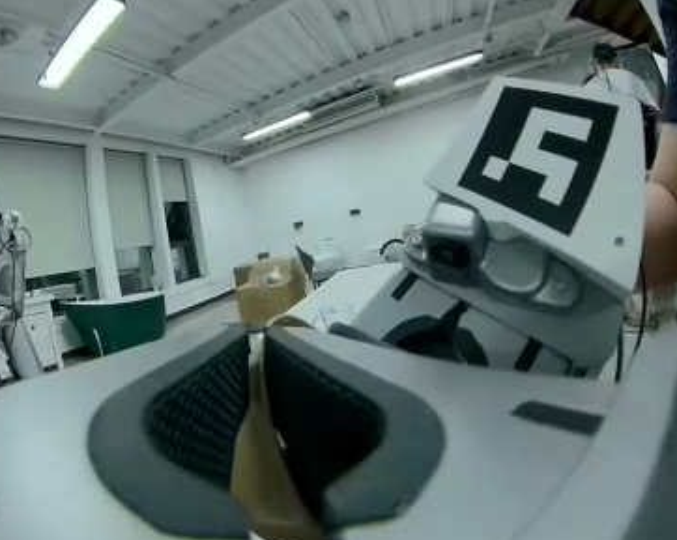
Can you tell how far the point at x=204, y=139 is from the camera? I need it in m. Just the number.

3.802

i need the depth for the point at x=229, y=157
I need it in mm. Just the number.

4766

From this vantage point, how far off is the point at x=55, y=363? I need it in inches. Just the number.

70.0

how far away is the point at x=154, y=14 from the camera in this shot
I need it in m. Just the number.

1.223

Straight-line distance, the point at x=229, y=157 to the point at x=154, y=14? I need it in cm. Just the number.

362.4

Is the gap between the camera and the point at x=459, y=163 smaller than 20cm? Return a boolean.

true

